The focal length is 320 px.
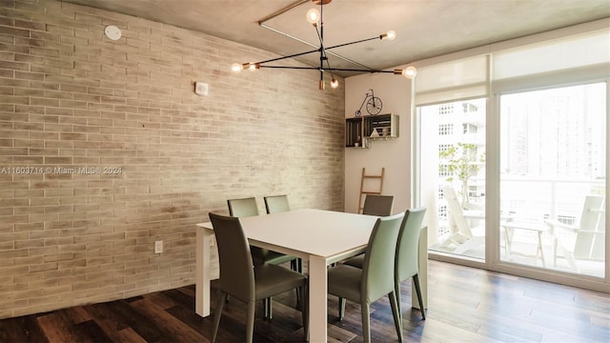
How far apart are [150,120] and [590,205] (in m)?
4.66

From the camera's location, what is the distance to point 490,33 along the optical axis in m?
3.56

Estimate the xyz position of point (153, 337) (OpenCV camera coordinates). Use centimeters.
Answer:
(-111, 122, 237)

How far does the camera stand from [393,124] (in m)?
4.61

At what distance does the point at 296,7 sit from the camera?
294 centimetres

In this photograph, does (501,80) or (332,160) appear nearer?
(501,80)

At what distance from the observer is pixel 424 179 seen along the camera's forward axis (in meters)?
4.66

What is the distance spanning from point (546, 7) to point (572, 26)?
709 mm

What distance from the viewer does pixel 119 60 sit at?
10.0 feet

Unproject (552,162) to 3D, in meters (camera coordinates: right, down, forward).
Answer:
(2.80, -0.10, 3.67)

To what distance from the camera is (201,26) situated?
134 inches

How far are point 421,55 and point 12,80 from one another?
4329 mm

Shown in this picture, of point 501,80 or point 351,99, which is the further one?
point 351,99

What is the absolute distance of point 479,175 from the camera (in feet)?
13.5

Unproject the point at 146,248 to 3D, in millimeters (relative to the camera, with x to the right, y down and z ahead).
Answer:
(-1586, 767, 3240)

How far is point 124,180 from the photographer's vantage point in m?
3.10

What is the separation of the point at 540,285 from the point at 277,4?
3.89m

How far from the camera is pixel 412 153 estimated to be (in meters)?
4.60

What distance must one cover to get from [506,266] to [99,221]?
174 inches

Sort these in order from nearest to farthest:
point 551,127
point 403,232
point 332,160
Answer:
point 403,232 < point 551,127 < point 332,160

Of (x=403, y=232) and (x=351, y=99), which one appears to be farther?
(x=351, y=99)

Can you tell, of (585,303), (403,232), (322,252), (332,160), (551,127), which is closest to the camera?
(322,252)

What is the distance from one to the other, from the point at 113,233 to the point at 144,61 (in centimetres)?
169
